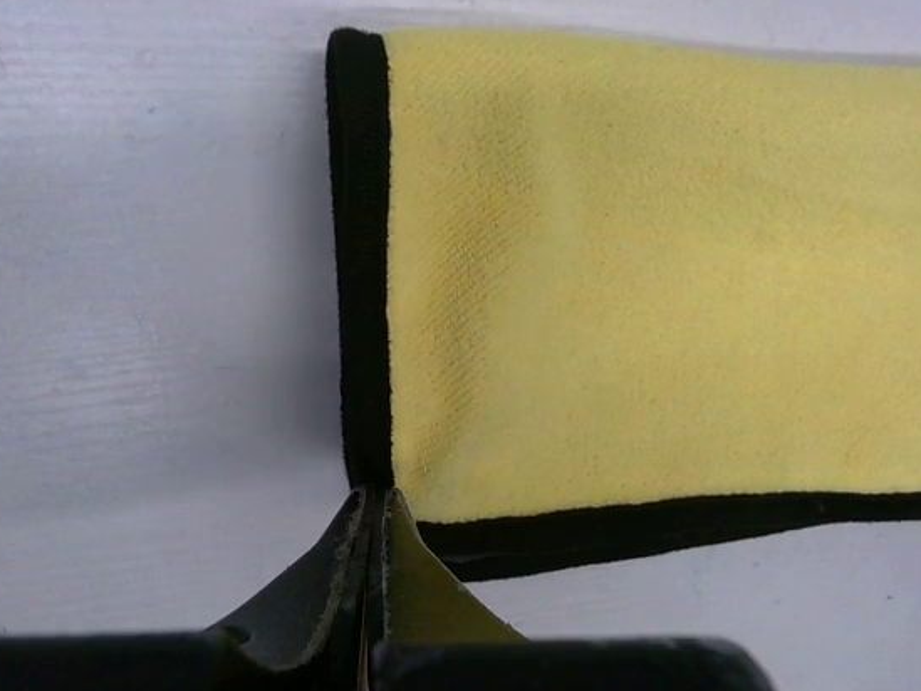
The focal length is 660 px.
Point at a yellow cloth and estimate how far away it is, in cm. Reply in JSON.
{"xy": [663, 265], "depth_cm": 18.5}
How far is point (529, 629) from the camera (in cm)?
22.5
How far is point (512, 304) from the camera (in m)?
0.175
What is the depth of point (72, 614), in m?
0.184
